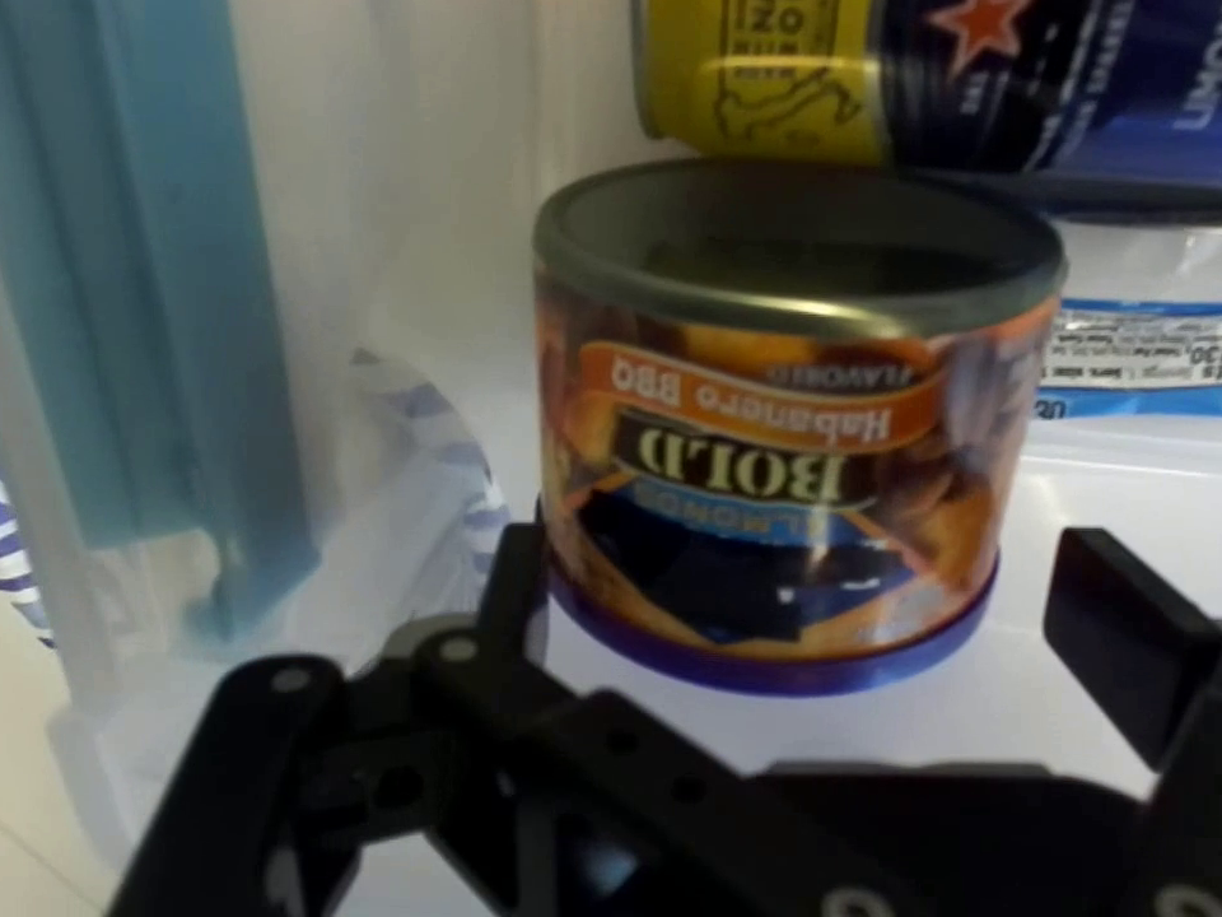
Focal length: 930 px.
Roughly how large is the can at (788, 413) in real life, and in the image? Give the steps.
Real span ≈ 8.0 cm
Opposite edges: (772, 691), (804, 166)
Span in the image = √((804 - 772)² + (691 - 166)²) = 526 px
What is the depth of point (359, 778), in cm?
11.2
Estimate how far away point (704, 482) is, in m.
0.125
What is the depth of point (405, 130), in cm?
19.9
